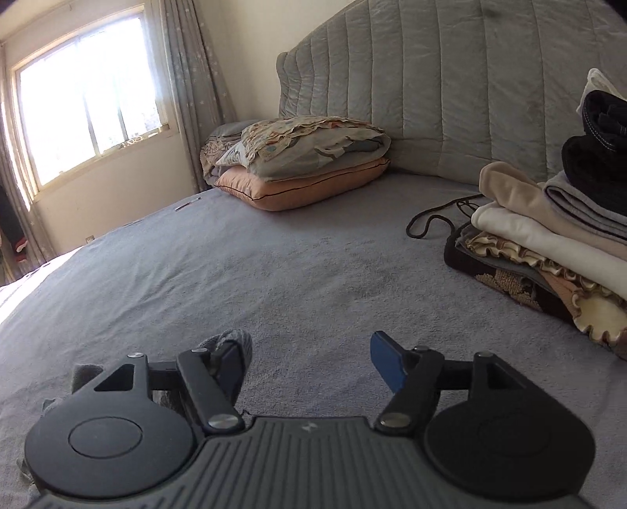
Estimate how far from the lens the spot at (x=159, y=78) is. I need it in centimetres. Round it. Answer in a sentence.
Seen from the camera, the spot at (x=159, y=78) lies at a depth of 187 centimetres.
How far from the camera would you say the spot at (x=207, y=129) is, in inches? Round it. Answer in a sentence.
In this image, the depth of the spot at (x=207, y=129) is roughly 85 inches.
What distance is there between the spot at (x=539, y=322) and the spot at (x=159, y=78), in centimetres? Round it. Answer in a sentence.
The straight-line distance between the spot at (x=539, y=322) and the spot at (x=159, y=78) is 278 centimetres.
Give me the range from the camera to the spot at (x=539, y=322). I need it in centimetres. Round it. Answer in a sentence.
In camera coordinates, the spot at (x=539, y=322) has a depth of 24 centimetres.
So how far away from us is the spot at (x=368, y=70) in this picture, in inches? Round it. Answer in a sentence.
From the viewpoint of this photo, the spot at (x=368, y=70) is 31 inches away.
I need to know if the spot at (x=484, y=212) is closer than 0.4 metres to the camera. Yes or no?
yes
